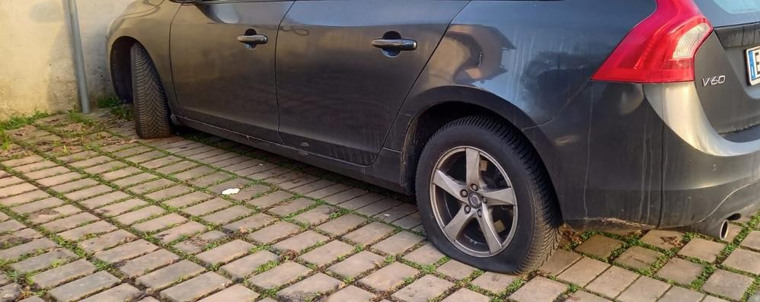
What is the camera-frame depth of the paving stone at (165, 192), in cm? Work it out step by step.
Edge pixels: (148, 198), (189, 187)
True size across the line of sight ≈ 25.2 cm
Size in pixels = √((189 - 148)² + (198 - 187)²) = 42 px
Focal length ≈ 690 px
Depth = focal length × true size / size in pixels = 690 × 25.2 / 42 = 414.0 cm
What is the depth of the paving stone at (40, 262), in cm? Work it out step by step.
Edge pixels: (14, 270), (72, 252)
True size across the line of sight ≈ 27.5 cm
Size in pixels = √((72 - 14)² + (270 - 252)²) = 61 px
Depth = focal length × true size / size in pixels = 690 × 27.5 / 61 = 311.1 cm
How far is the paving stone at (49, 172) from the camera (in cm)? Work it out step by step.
Edge pixels: (27, 177), (67, 168)
True size across the line of sight ≈ 27.0 cm
Size in pixels = √((67 - 27)² + (177 - 168)²) = 41 px
Depth = focal length × true size / size in pixels = 690 × 27.0 / 41 = 454.4 cm
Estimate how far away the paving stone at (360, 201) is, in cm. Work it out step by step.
Edge pixels: (338, 205), (384, 197)
True size across the line of sight ≈ 26.7 cm
Size in pixels = √((384 - 338)² + (205 - 197)²) = 47 px
Depth = focal length × true size / size in pixels = 690 × 26.7 / 47 = 392.0 cm
